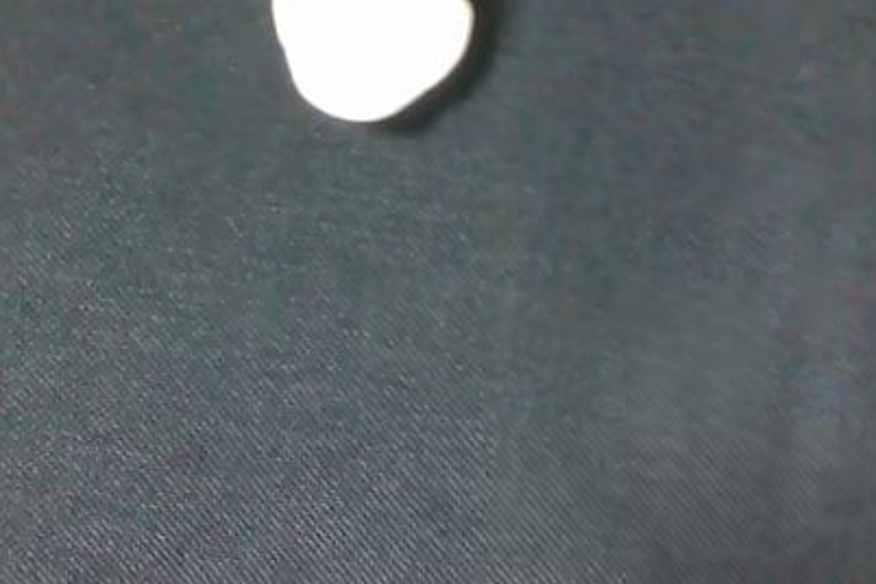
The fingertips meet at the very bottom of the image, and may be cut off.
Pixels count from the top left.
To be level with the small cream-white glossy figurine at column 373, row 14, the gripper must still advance 21 cm.
